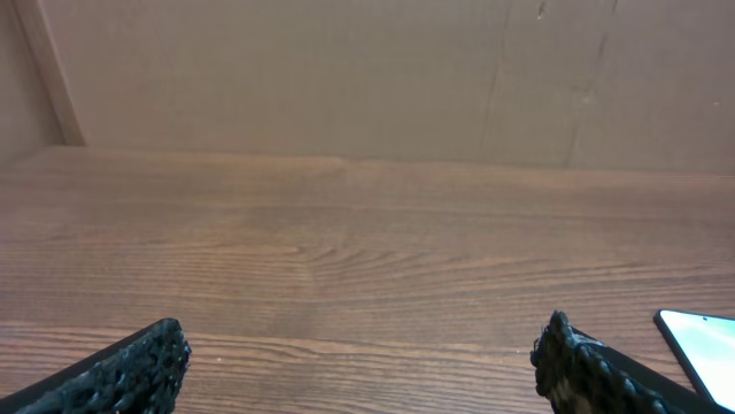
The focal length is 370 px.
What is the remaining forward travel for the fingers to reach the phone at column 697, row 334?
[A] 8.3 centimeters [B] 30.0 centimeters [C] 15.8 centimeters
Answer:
[C]
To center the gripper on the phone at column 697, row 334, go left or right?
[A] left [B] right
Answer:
[B]
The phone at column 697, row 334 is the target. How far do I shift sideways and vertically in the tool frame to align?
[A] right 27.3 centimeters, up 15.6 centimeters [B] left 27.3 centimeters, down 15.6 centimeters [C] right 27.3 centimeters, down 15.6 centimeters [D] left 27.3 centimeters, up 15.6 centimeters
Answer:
[C]
